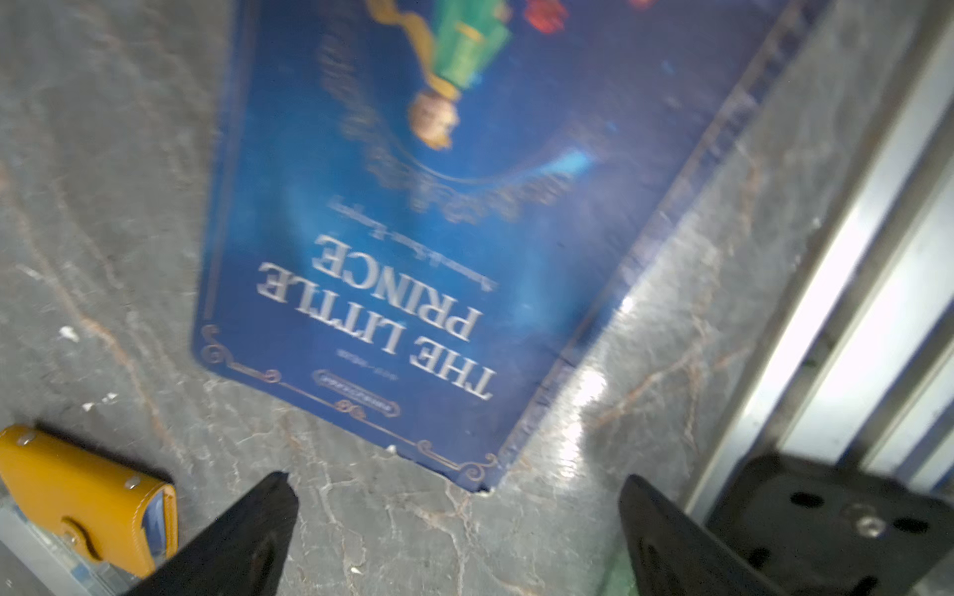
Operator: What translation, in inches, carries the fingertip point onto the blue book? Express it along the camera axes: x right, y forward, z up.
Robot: 0.2, 0.6, 3.7
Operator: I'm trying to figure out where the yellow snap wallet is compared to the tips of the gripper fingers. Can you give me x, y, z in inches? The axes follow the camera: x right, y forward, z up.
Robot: -8.1, 4.0, -2.6
